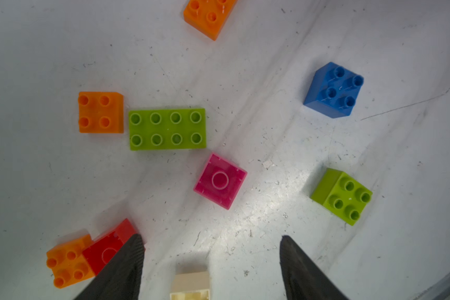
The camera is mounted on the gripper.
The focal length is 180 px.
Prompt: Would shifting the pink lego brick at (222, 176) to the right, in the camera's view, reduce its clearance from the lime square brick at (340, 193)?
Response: Yes

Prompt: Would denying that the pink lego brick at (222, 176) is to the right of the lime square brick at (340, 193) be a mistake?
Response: No

